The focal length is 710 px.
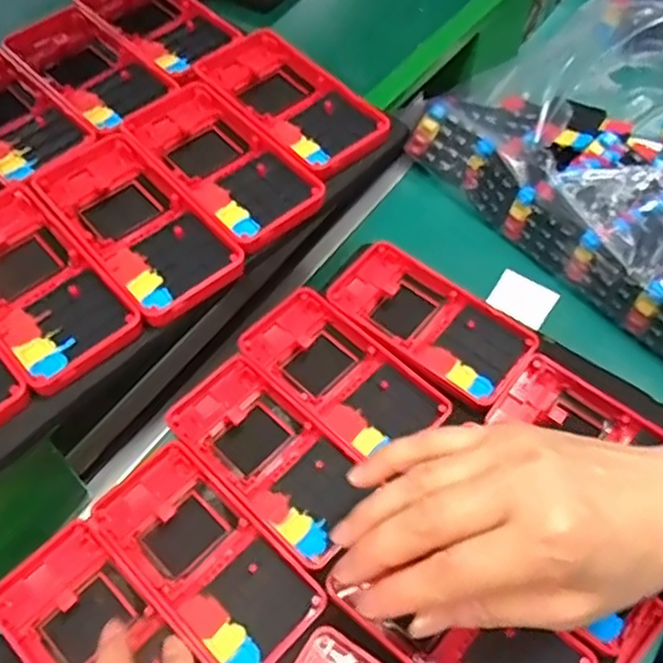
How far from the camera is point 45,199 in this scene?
38.1 cm

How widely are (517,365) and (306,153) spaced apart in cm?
17.6

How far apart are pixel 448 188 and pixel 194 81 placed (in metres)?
0.221

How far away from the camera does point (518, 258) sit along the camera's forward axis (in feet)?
1.739

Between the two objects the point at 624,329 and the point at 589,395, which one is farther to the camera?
the point at 624,329

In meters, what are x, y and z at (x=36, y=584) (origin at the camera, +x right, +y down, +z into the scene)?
(-0.151, 0.130, 0.355)

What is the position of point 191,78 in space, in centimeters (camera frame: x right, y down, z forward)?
(-8.8, -15.9, 43.9)

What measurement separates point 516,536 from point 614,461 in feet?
0.189

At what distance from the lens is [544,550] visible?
0.841ft

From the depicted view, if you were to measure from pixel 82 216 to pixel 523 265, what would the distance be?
31.4 centimetres

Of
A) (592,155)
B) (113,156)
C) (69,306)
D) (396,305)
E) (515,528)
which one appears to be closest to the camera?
(515,528)

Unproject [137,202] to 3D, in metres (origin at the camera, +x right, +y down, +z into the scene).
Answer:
(-0.112, -0.075, 0.404)

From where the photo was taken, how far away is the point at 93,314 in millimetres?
349

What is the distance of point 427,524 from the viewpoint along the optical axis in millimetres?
278

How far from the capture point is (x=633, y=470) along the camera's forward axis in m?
0.286

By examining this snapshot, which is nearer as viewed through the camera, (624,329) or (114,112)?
(114,112)

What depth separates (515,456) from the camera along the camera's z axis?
0.906 ft

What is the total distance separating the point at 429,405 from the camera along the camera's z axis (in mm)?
409

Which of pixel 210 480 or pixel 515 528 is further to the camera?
pixel 210 480

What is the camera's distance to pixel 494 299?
52.4 cm

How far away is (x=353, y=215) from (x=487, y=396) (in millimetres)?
213

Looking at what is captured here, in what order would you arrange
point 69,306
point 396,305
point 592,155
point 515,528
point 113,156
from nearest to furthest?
point 515,528, point 69,306, point 113,156, point 396,305, point 592,155

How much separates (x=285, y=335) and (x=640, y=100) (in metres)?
0.402
